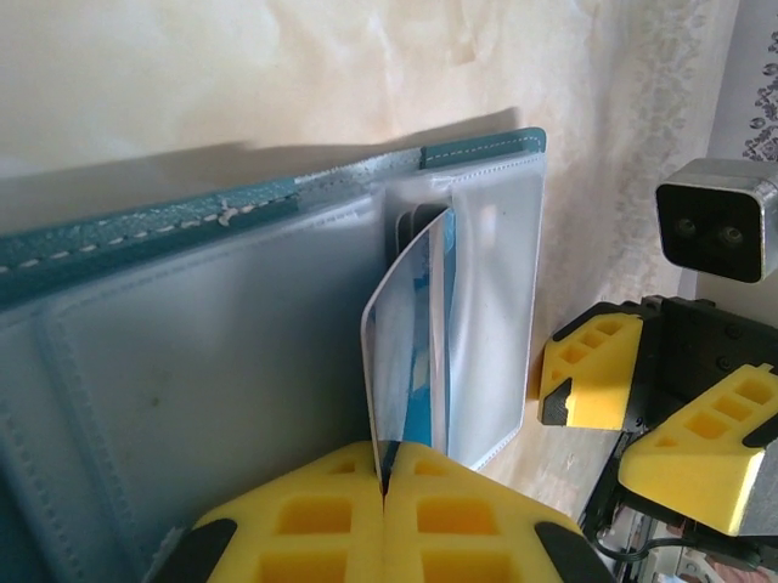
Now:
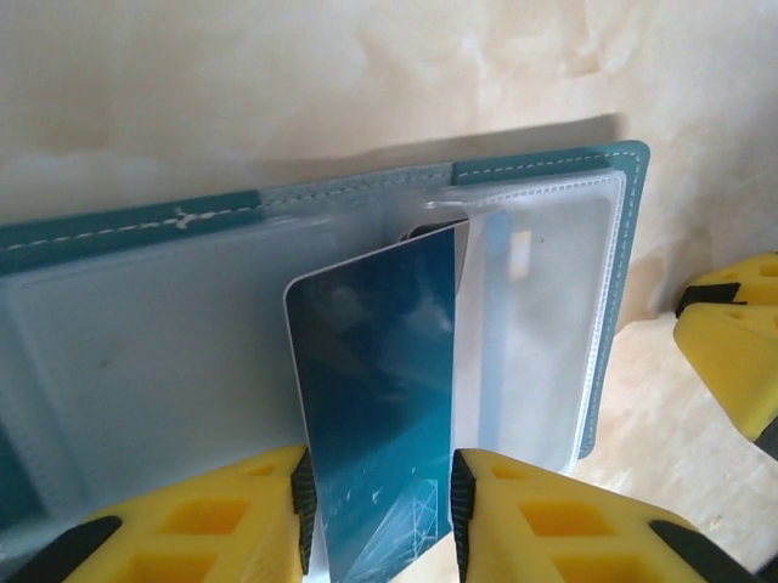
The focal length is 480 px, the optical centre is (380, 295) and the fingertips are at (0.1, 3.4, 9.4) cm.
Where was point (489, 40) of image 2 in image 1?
[390, 20]
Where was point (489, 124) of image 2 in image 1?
[397, 109]
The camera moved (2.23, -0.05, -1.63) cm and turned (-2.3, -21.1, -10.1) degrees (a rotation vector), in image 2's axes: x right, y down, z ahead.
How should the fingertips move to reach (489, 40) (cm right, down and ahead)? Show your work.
Match in image 1: (390, 20)
Lens distortion: small
With the camera's turn undone = (390, 20) rotated by (2.3, 21.1, 10.1) degrees = (638, -13)
Parallax in x = 638 - 489 = 149 px
Pixels from centre = 638 - 380 = 258 px
Depth = (focal length * move right - pixels from centre * move ahead) / parallax = (480 * 2.23 - 258 * (-1.63)) / 149 = (1070.4 - (-420.54)) / 149 = 1490.94 / 149 = 10.0 cm
Right of the camera = (x - centre x) * depth / focal length = (489 - 380) * 10.0 / 480 = 2.3 cm
Down from the camera = (y - centre y) * depth / focal length = (40 - 295) * 10.0 / 480 = -5.3 cm
From the fingertips = (right, down, depth) - fingertips = (2.3, -5.3, 10.0) - (0.1, 3.4, 9.4) = (2.2, -8.7, 0.6) cm
Is that point where the fingertips would close? no
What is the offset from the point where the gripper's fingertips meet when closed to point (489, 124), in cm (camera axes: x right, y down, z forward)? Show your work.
Match in image 1: (397, 109)
Lens distortion: small
With the camera's turn undone = (397, 109) rotated by (2.3, 21.1, 10.1) degrees = (626, 90)
Parallax in x = 626 - 489 = 137 px
Pixels from centre = 626 - 380 = 246 px
Depth = (focal length * move right - pixels from centre * move ahead) / parallax = (480 * 2.23 - 246 * (-1.63)) / 137 = (1070.4 - (-400.98)) / 137 = 1471.38 / 137 = 10.7 cm
Right of the camera = (x - centre x) * depth / focal length = (489 - 380) * 10.7 / 480 = 2.4 cm
Down from the camera = (y - centre y) * depth / focal length = (124 - 295) * 10.7 / 480 = -3.8 cm
From the fingertips = (right, down, depth) - fingertips = (2.4, -3.8, 10.7) - (0.1, 3.4, 9.4) = (2.3, -7.2, 1.3) cm
Is that point where the fingertips would close? no
